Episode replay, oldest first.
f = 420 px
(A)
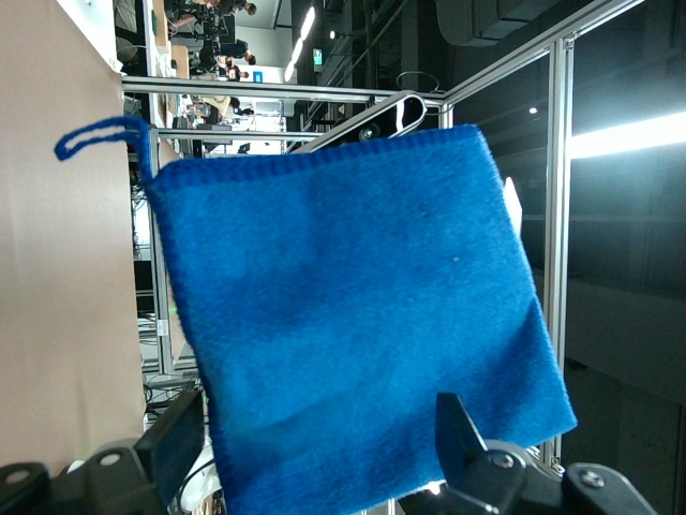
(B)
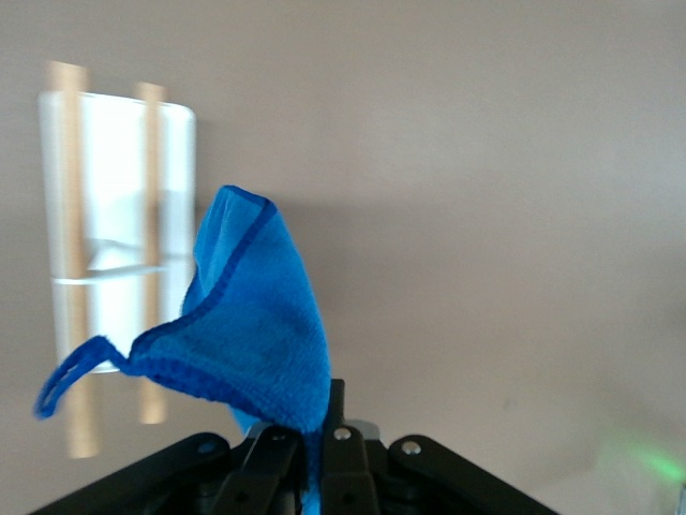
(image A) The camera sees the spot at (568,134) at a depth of 916 mm.
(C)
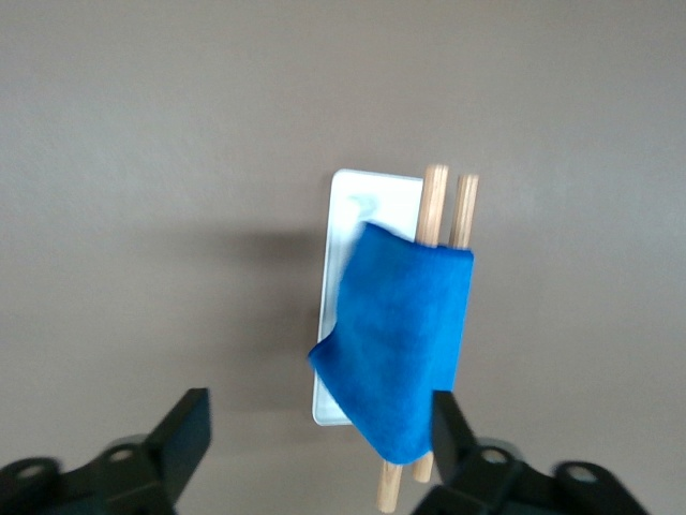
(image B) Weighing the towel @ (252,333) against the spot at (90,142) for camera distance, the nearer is the towel @ (252,333).
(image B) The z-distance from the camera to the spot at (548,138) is 549 mm.
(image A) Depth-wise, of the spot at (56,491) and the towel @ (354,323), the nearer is the spot at (56,491).
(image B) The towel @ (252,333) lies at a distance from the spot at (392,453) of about 62 mm.
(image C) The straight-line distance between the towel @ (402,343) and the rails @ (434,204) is 94 mm.
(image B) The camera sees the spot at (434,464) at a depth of 105 mm.
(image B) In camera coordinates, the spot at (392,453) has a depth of 114 mm.
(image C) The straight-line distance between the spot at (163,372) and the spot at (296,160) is 221 mm.
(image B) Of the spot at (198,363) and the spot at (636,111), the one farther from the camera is the spot at (636,111).
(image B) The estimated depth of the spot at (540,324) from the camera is 614 mm.
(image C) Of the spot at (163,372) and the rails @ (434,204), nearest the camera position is the rails @ (434,204).
